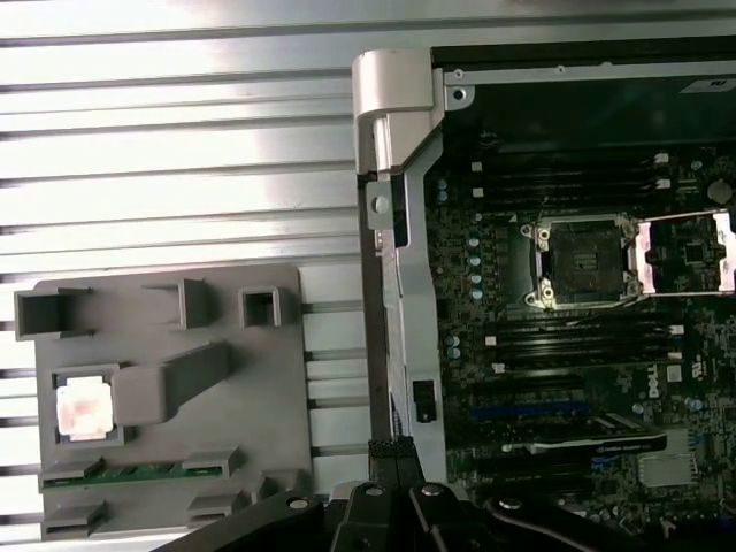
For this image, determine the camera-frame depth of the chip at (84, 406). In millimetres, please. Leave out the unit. 355
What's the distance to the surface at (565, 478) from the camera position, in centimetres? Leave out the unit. 36.1
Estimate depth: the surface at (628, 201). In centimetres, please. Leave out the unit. 36.5
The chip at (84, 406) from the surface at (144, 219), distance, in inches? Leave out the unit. 6.2
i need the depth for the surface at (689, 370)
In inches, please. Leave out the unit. 14.4
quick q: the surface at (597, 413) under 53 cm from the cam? yes
